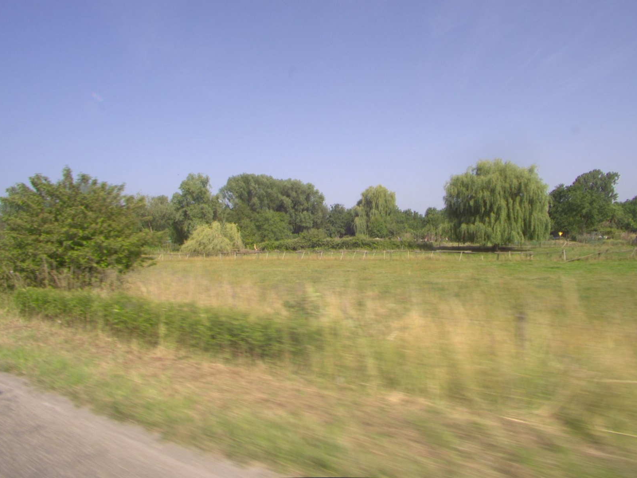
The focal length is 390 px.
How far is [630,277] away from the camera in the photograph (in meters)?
26.2

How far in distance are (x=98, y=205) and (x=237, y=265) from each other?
34.8 m

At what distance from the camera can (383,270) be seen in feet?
116

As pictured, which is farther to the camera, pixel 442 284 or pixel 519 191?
pixel 519 191

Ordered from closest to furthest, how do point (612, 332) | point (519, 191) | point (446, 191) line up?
point (612, 332) → point (519, 191) → point (446, 191)

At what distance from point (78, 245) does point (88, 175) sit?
1.89m

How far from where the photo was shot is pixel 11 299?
33.5 ft

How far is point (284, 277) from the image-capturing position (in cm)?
3044

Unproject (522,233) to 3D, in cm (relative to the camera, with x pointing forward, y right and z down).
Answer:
(5342, 2824, -69)

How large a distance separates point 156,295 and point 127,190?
615cm

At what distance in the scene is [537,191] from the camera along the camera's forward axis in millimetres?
53005

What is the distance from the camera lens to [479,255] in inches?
2142

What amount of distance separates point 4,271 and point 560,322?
55.5ft

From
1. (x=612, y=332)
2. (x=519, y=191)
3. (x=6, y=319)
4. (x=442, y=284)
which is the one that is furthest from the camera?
(x=519, y=191)

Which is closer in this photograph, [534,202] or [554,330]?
[554,330]

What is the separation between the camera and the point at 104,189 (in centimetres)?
1148

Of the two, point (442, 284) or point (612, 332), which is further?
point (442, 284)

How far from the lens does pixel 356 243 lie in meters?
70.4

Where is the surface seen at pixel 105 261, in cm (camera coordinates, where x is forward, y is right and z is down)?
(1052, -566, 57)

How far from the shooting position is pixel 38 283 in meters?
10.8

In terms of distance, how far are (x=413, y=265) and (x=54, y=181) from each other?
1330 inches

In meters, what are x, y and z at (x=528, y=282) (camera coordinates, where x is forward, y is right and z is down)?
(24.50, 13.41, 2.64)

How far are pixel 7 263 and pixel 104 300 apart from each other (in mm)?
4165
